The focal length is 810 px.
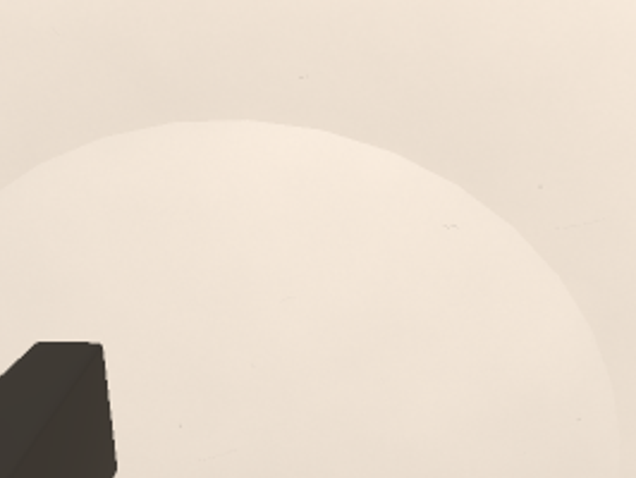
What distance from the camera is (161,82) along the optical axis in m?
0.137

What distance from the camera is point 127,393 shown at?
165 mm

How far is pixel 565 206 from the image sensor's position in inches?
5.39

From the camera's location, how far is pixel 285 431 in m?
0.164

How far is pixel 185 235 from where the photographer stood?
0.492 feet

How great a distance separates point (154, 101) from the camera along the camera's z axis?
14.0 centimetres

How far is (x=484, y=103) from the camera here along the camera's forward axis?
0.426 ft

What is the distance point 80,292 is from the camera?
0.515 ft
